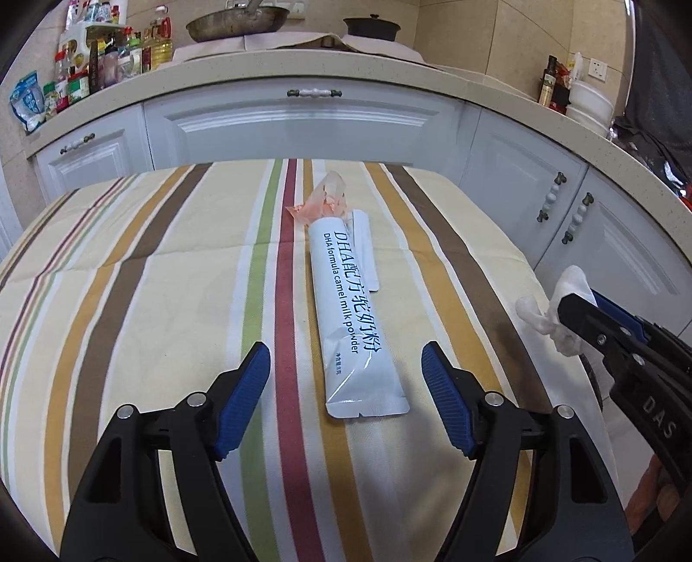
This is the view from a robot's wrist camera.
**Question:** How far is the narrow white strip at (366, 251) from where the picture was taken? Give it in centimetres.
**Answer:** 21 cm

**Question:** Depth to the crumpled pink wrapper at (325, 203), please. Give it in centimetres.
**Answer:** 20 cm

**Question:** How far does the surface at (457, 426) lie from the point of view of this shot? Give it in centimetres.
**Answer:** 7 cm

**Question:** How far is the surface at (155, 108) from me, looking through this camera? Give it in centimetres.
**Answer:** 37 cm

